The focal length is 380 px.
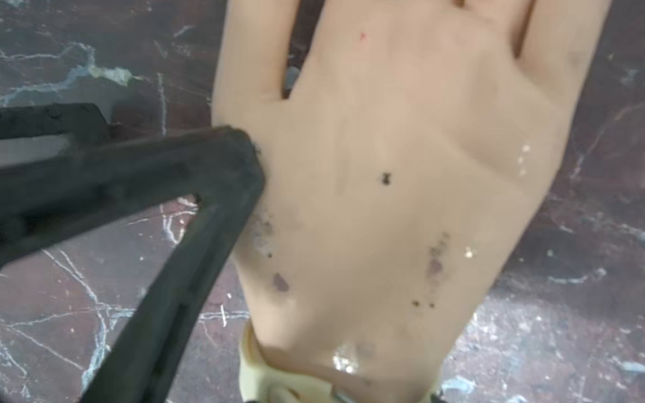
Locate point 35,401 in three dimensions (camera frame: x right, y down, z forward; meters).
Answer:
(-0.164, 0.107, 0.227)

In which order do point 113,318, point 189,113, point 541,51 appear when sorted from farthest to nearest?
point 113,318, point 189,113, point 541,51

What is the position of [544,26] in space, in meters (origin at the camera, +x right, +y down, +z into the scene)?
(0.049, -0.036, 0.081)

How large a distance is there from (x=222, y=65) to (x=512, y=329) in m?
0.118

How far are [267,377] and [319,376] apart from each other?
0.014 m

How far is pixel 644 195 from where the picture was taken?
0.102 m

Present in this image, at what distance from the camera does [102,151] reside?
66 millimetres

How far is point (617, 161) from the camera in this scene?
0.335 feet

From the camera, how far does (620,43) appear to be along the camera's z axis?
0.314 ft

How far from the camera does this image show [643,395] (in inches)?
4.48

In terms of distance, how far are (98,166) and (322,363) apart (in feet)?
0.207

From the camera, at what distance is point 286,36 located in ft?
0.335

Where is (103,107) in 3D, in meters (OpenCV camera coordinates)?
(-0.088, -0.035, 0.159)

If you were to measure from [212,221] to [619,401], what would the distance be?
13.6 cm

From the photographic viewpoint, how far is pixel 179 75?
0.144 m

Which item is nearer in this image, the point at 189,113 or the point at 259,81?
the point at 259,81

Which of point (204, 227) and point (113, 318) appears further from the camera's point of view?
point (113, 318)

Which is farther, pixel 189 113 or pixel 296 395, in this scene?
pixel 189 113

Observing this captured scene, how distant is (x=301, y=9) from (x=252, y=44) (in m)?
0.032

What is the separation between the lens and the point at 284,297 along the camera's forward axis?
0.314 feet

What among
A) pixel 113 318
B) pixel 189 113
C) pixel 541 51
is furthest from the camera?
pixel 113 318

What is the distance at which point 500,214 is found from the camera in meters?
0.083

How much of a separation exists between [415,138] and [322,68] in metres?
0.029
